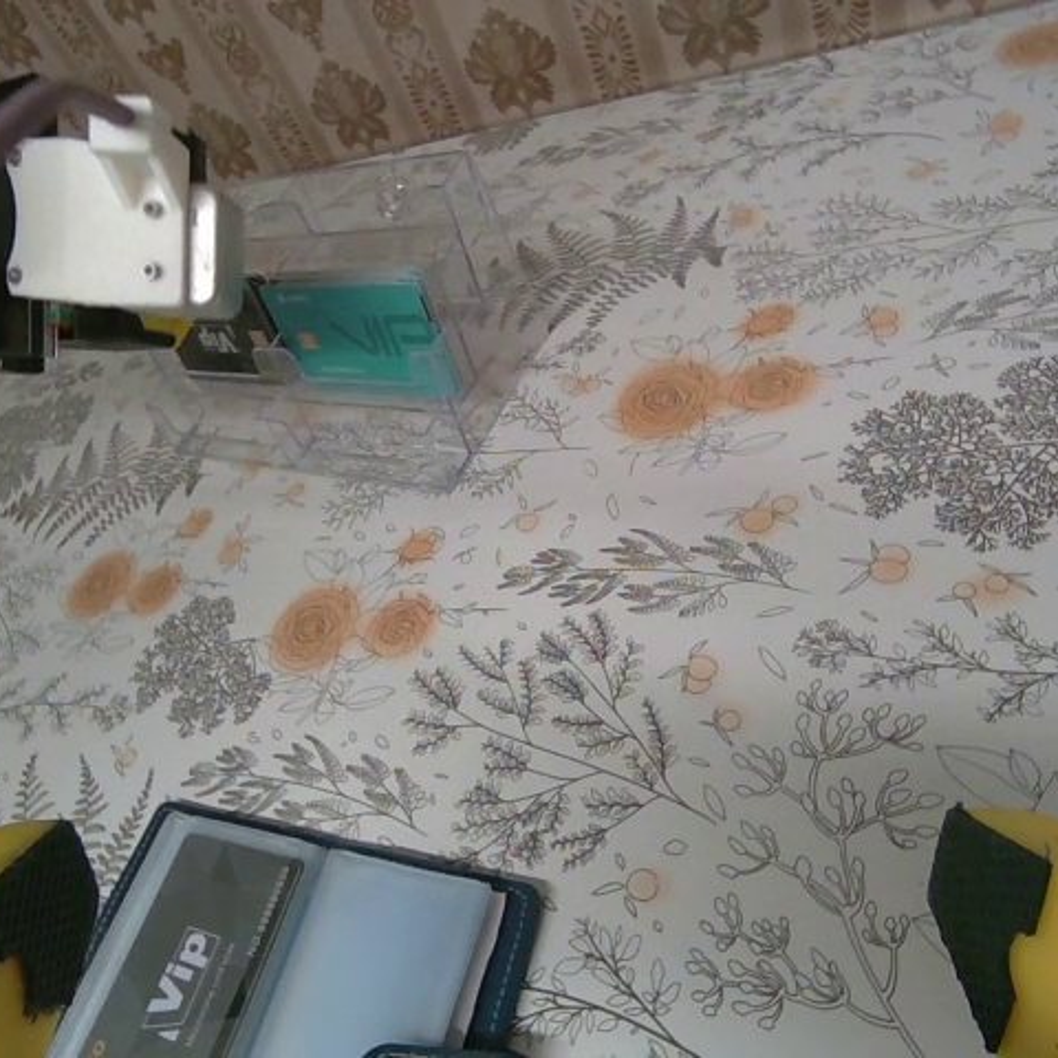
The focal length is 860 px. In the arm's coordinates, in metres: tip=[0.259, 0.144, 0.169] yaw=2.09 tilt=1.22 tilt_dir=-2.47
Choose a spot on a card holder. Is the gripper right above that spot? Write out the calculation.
Card holder: at (494, 1003)
Spot straight below the gripper: below the image
Offset right in the image ≈ -0.066 m
Offset up in the image ≈ 0.025 m
Image right, in the arm's axes = (cos(yaw), sin(yaw)) = (cos(2.09), sin(2.09)) = (-0.496, 0.868)
Image up, in the arm's axes = (-sin(yaw), cos(yaw)) = (-0.868, -0.496)
Move = offset right · image right + offset up · image up = -0.066 · (-0.496, 0.868) + 0.025 · (-0.868, -0.496) = (0.011, -0.070) m
Target = tip + move = (0.259, 0.144) + (0.011, -0.070) = (0.270, 0.074) m
Length of the move = √(0.011² + (-0.070)²) = 0.071 m
Lined up (within 0.02 m)? 0.071 ≥ 0.02, so no
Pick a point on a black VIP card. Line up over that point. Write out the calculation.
Black VIP card: at (192, 968)
Spot straight below the gripper: below the image
Offset right in the image ≈ -0.166 m
Offset up in the image ≈ 0.044 m
Image right, in the arm's axes = (cos(yaw), sin(yaw)) = (cos(2.09), sin(2.09)) = (-0.496, 0.868)
Image up, in the arm's axes = (-sin(yaw), cos(yaw)) = (-0.868, -0.496)
Move = offset right · image right + offset up · image up = -0.166 · (-0.496, 0.868) + 0.044 · (-0.868, -0.496) = (0.044, -0.166) m
Target = tip + move = (0.259, 0.144) + (0.044, -0.166) = (0.303, -0.022) m
Length of the move = √(0.044² + (-0.166)²) = 0.172 m
Lined up before moving (within 0.02 m)? 0.172 ≥ 0.02, so no
